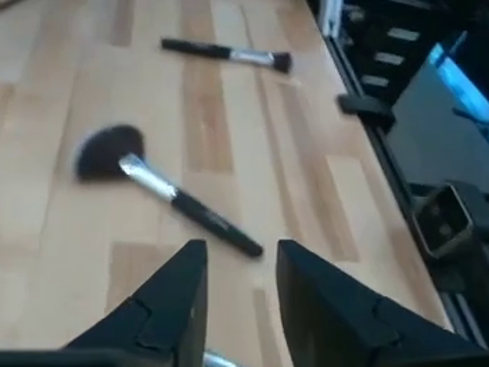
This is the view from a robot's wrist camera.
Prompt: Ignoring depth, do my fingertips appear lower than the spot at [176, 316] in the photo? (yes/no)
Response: no

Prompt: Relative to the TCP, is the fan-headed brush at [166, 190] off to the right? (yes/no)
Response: no

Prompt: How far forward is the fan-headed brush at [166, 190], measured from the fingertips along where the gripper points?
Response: 19.8 cm

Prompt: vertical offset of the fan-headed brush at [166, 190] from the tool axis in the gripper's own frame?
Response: down: 5.6 cm

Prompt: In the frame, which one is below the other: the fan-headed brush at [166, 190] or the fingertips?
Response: the fingertips

